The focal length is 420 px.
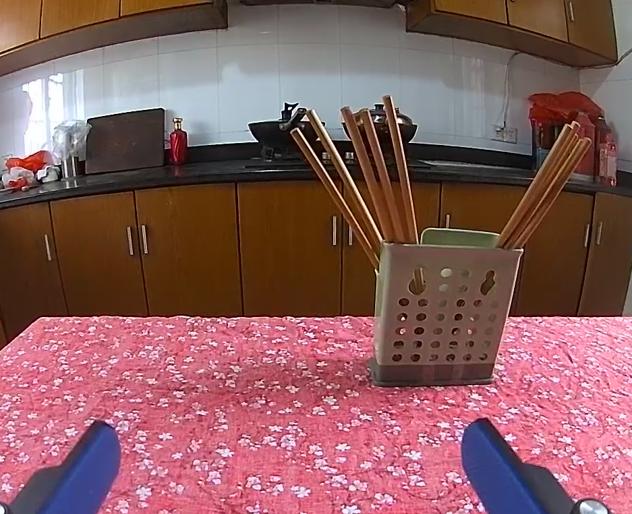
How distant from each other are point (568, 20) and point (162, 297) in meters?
2.301

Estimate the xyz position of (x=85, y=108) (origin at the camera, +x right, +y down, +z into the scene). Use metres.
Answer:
(-1.160, -0.803, 1.807)

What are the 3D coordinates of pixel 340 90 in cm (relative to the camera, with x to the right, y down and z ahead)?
(12.4, -81.5, 191.6)

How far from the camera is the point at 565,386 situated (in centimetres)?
37.5

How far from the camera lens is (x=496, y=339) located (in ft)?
1.228

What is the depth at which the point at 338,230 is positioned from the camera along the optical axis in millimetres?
1515

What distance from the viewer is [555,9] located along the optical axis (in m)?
1.524

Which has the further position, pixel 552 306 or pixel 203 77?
pixel 203 77

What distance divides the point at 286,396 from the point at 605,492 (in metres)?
0.295

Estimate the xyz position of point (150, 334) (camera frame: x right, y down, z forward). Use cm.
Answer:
(-20.5, 9.4, 48.1)

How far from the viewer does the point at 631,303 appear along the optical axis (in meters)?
1.686

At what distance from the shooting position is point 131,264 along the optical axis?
1.467 meters

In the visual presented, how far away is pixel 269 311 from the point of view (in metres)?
1.576

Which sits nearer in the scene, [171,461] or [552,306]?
[171,461]

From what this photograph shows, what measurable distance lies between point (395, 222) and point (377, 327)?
11.3cm

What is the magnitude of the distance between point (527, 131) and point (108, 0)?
216.6 cm

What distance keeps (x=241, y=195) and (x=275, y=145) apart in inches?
12.71

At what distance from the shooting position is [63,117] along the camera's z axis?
1.800m

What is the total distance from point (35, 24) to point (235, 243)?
4.640ft

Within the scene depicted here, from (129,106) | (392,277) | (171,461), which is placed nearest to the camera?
(171,461)

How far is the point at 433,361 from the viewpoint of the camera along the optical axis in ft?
1.245

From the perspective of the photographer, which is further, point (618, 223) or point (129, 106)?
point (129, 106)

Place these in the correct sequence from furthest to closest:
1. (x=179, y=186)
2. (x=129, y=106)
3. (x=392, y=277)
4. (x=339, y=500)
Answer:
(x=129, y=106)
(x=179, y=186)
(x=392, y=277)
(x=339, y=500)
